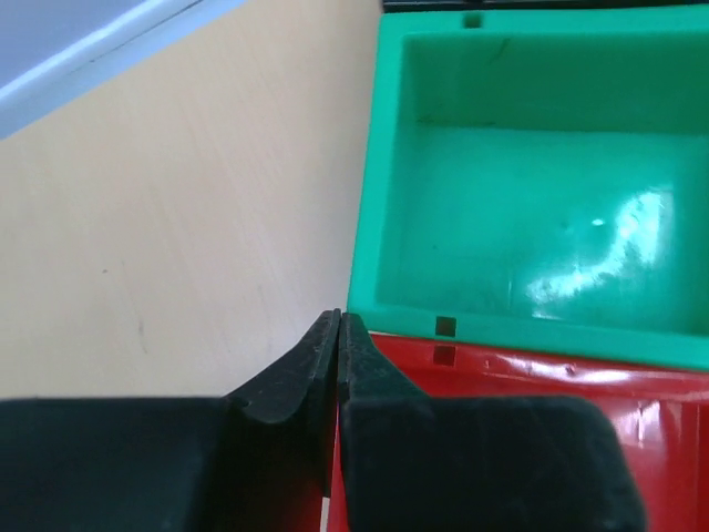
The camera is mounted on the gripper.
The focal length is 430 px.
Question: Could you estimate how far the spot at 674,442 is from the camera in millimetres? Leave out the unit.
Answer: 190

Question: What is the depth value of the spot at 279,128 in millimetres? Leave out the unit.
Answer: 248

Question: For this image, is the spot at 297,146 less than 350 millimetres away from the camera? Yes or no?
Answer: Yes

Question: Does the spot at 310,476 sit beyond the 88 millimetres mark from the camera? Yes or no?
Answer: No

Question: Given 100 millimetres, is the spot at 614,309 nearer the camera than that? Yes or no?
Answer: No

Question: How much is the distance from the spot at 297,146 to the spot at 120,64 in millimetres? Leave out the unit.
Answer: 140

